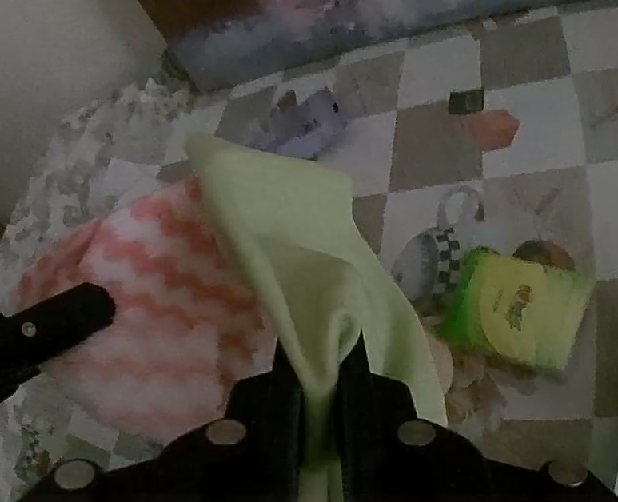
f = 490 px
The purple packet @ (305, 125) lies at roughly 34.4 centimeters from the camera.
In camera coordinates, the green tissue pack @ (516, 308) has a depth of 20.7 centimeters.
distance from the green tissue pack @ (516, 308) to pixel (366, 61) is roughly 25.1 centimeters
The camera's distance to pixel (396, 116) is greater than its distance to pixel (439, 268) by 6.5 centimeters.
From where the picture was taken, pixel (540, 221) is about 24.1 centimeters away.
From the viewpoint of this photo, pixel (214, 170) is 14.6 centimeters away.
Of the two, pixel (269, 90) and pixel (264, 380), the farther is pixel (269, 90).
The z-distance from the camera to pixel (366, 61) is 37.5 centimeters.
